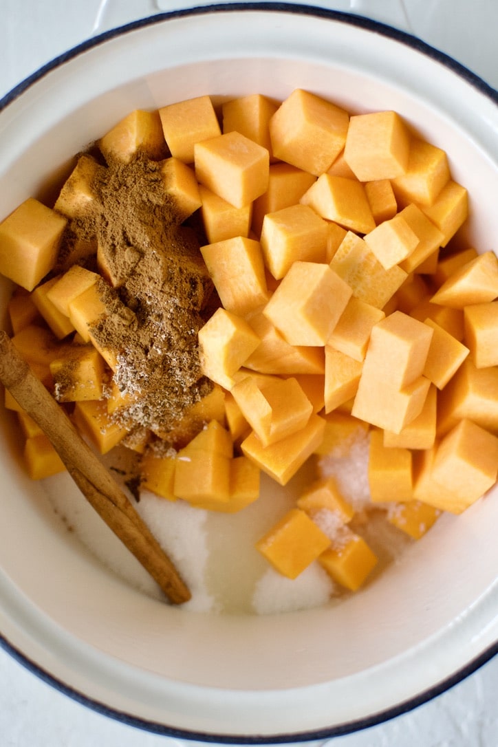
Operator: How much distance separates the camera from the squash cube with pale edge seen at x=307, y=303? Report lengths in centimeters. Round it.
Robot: I'd estimate 29 centimetres.
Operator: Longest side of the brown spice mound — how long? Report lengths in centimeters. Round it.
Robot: Around 9 centimetres, longest side.
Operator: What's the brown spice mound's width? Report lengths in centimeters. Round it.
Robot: Just about 4 centimetres.
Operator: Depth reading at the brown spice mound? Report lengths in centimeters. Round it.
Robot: Approximately 30 centimetres.
